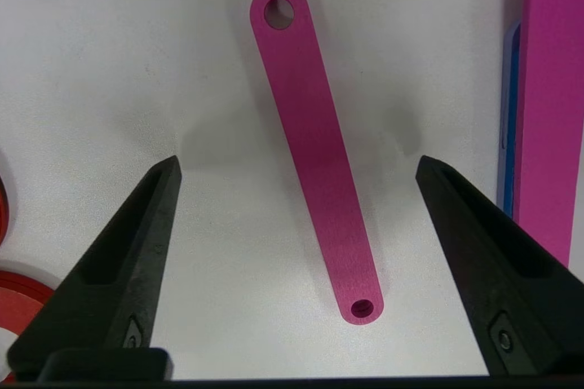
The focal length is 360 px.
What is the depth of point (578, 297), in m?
0.069
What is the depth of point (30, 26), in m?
0.113
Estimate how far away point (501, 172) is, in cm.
13.5
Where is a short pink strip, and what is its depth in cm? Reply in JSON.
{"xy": [316, 152], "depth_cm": 12.4}
